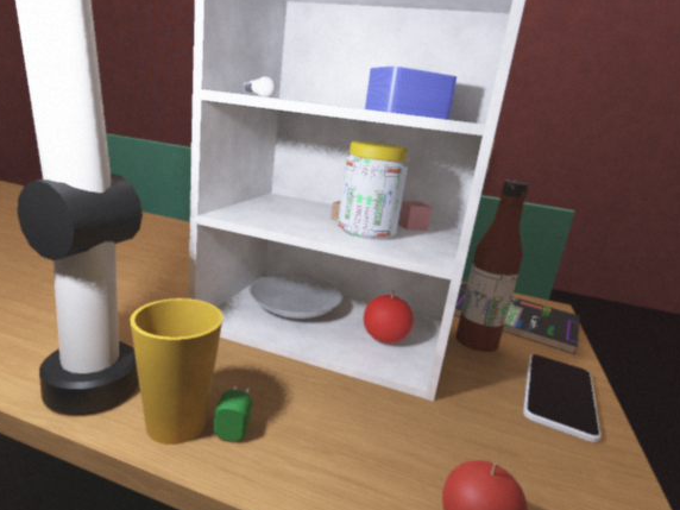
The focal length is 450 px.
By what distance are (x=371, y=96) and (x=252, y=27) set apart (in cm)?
17.6

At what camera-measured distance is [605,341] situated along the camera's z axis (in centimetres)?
219.7

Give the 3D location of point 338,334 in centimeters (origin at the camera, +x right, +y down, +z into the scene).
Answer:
(-0.3, 10.6, 59.5)

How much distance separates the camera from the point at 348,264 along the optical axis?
70.8cm

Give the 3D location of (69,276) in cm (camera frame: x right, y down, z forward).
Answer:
(-23.2, 1.8, 37.4)

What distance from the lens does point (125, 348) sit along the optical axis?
45.1cm

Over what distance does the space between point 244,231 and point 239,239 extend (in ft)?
0.439

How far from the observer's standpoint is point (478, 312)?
0.610m

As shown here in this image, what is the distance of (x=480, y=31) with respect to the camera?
57.0 cm

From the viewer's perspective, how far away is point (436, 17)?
0.580 meters

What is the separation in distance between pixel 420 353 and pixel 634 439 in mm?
238

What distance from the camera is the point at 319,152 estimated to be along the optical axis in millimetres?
675

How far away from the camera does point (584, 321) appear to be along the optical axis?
2.403 meters

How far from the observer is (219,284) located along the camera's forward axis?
0.615 meters

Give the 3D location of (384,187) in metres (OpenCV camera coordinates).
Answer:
(0.050, -0.076, 0.503)

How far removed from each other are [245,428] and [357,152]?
0.310m

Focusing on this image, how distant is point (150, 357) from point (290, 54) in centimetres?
48.7

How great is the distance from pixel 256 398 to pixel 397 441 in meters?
0.148
